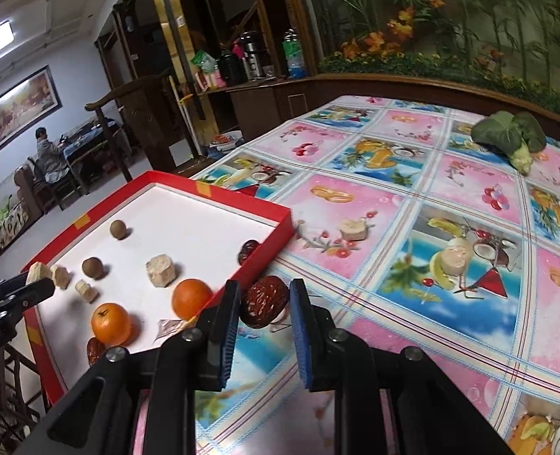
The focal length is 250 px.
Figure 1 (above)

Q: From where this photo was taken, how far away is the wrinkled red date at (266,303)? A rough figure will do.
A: About 0.1m.
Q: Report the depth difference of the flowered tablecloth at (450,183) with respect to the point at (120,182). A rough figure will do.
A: About -2.5m.
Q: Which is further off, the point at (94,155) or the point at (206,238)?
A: The point at (94,155).
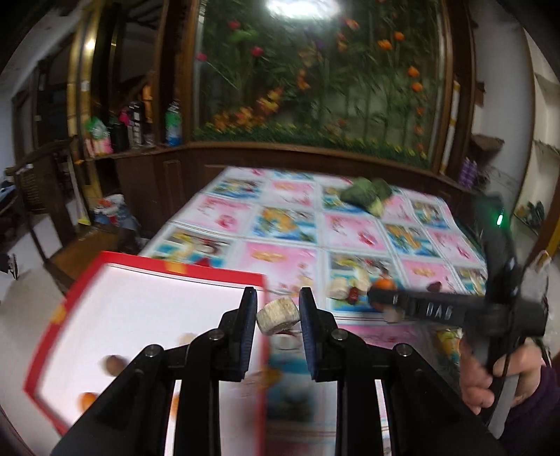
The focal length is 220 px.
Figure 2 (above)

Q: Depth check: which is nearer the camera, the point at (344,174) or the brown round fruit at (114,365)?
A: The brown round fruit at (114,365).
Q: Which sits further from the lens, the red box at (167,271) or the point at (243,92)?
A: The point at (243,92).
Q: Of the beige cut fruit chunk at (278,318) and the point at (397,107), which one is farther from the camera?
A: The point at (397,107).
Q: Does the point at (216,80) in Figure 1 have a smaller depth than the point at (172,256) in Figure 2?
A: No.
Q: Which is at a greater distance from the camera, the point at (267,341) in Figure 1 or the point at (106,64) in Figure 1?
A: The point at (106,64) in Figure 1.
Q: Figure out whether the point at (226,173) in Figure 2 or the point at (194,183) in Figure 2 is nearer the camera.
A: The point at (226,173) in Figure 2.
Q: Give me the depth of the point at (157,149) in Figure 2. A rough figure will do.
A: About 1.2m.
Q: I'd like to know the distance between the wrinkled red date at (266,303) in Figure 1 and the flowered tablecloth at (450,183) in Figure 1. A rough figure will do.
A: About 0.3m.
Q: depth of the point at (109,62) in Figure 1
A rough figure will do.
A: About 3.1m.
